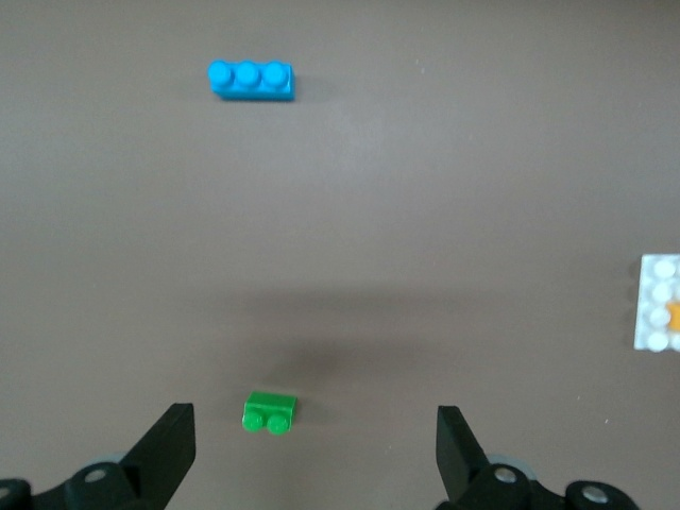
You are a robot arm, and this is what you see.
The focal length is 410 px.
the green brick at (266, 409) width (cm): 4
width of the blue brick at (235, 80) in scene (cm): 4
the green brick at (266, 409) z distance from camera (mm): 532
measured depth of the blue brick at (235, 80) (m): 0.47
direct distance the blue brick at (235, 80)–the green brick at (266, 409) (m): 0.41
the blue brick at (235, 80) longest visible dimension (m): 0.09
